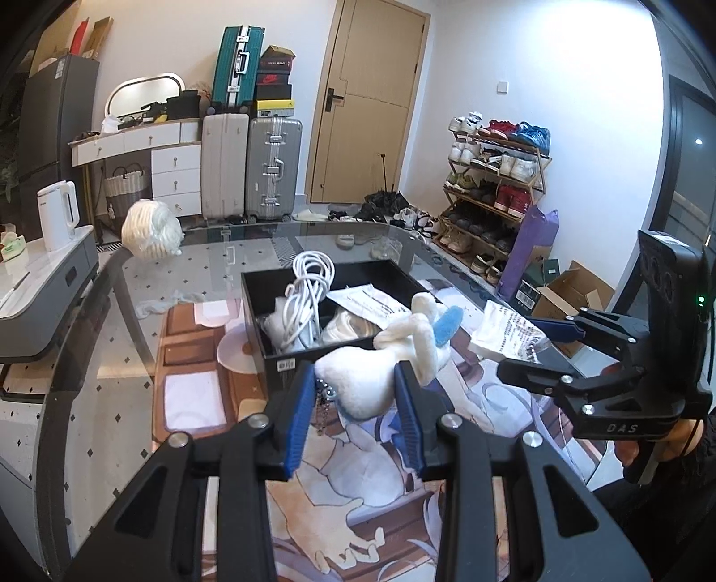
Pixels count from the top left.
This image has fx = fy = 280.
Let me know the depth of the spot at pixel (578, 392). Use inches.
4.4 inches
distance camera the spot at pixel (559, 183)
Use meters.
1.193 meters
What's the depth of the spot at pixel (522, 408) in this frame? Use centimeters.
25.1 centimeters
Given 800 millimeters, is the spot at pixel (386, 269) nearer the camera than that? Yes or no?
yes
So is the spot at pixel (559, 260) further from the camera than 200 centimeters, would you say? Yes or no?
no
